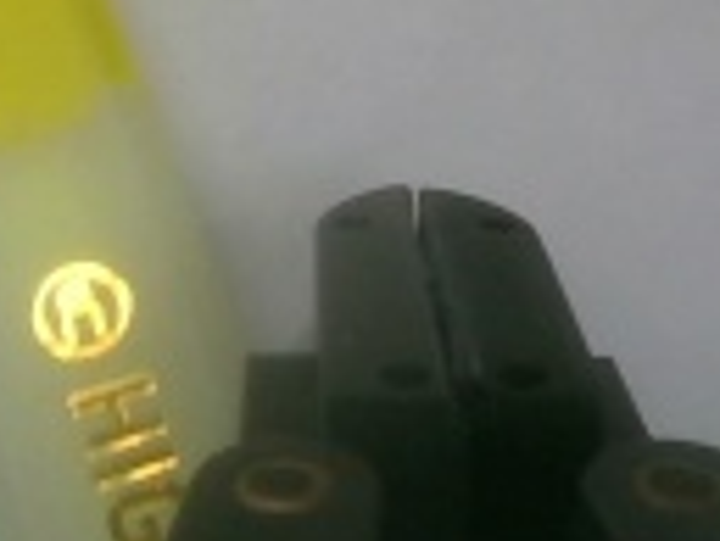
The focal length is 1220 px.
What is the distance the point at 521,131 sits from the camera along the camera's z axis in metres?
0.126

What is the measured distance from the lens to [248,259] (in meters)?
0.114

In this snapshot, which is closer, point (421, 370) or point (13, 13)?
point (421, 370)

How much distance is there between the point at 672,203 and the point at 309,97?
0.039m

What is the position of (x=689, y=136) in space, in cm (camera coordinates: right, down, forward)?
(3.5, -1.4, 13.1)

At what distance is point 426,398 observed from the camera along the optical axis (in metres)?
0.076

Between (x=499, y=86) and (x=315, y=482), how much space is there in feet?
0.218

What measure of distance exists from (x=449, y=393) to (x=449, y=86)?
0.055 meters

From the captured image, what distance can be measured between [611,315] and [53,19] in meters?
0.062

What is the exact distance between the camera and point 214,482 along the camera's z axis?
0.230ft

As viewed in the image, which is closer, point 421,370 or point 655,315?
point 421,370

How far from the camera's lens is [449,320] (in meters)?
0.086

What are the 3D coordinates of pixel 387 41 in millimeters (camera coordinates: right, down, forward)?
(3, -24, 125)

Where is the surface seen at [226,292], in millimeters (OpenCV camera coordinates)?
(-13, 2, 112)

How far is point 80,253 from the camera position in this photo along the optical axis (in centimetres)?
10.9

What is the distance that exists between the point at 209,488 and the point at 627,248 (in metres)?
0.067

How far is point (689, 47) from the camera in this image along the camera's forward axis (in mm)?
134

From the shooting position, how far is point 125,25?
4.64 inches

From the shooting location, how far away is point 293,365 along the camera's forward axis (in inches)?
3.42

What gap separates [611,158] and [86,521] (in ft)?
0.210
